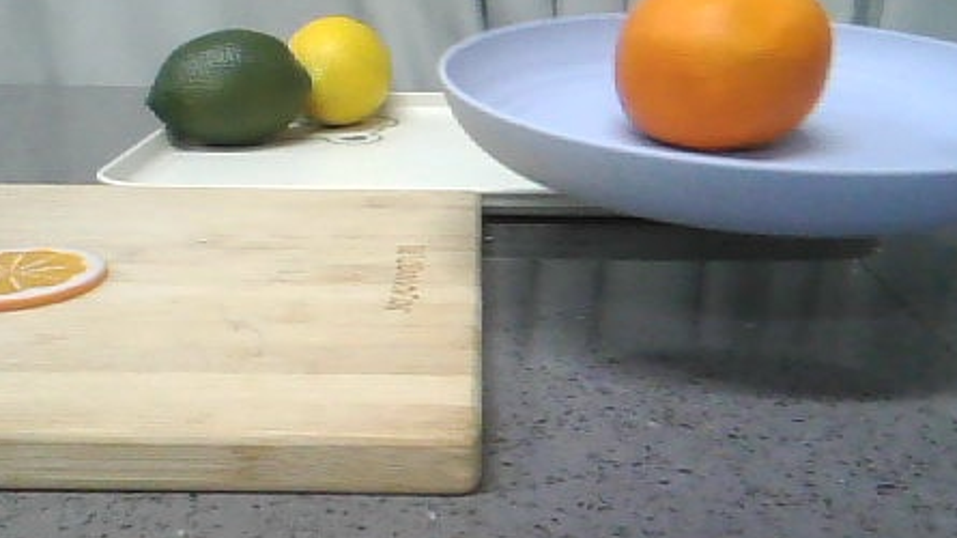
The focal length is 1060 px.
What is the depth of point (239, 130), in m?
0.596
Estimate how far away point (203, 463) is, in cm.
26.2
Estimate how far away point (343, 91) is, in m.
0.643
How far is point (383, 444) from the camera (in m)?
0.261
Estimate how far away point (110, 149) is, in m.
0.865
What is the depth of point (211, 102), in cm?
58.4
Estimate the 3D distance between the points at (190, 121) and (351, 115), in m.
0.108
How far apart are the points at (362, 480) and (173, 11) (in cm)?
68.3
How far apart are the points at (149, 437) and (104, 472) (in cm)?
1.5
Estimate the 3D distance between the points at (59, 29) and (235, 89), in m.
0.337
